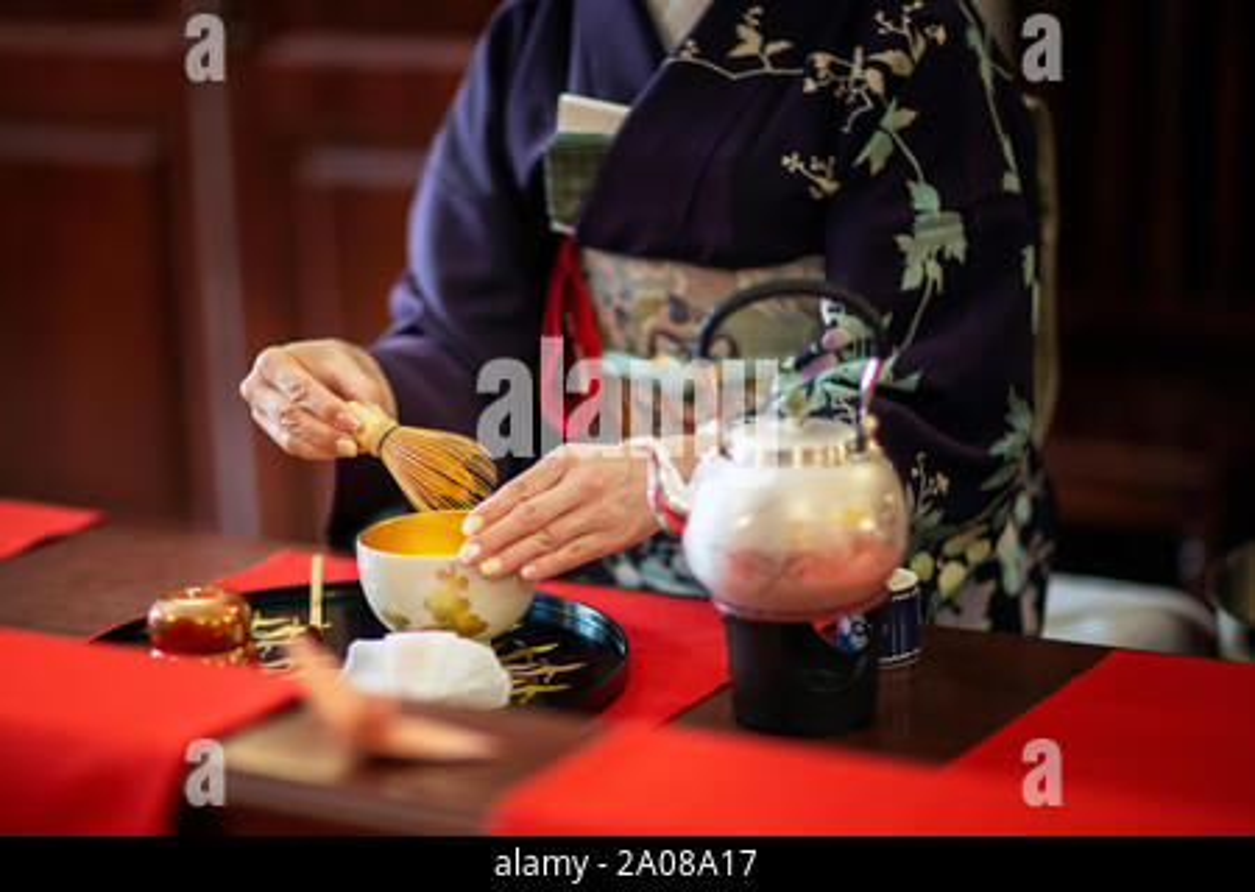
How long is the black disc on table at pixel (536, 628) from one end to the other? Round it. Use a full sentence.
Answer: The true length of the black disc on table at pixel (536, 628), not its pixel size, is 0.4 m.
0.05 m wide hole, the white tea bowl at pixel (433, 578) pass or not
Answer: No
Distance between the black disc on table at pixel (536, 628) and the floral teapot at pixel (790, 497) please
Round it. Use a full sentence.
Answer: The actual distance between the black disc on table at pixel (536, 628) and the floral teapot at pixel (790, 497) is close to 0.4 m.
